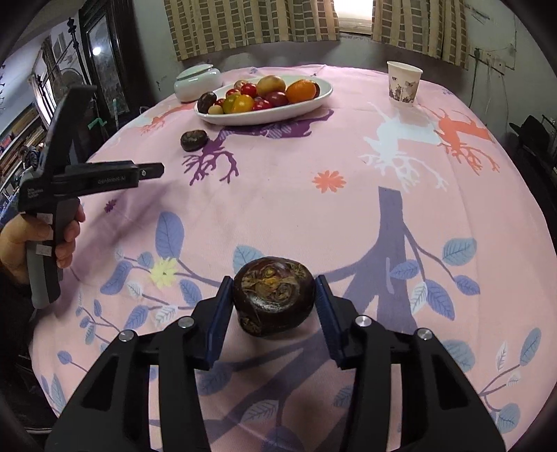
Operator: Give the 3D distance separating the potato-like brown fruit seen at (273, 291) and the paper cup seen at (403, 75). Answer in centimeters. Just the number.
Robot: 41.3
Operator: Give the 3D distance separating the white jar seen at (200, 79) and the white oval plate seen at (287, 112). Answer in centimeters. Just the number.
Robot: 34.6
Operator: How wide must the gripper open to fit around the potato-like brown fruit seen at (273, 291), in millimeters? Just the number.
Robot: 44
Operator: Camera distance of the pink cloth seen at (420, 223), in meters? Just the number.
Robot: 0.158
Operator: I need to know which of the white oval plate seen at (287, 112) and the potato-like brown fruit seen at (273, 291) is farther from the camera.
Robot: white oval plate
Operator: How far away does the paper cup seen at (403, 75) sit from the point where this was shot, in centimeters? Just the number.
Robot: 26.1
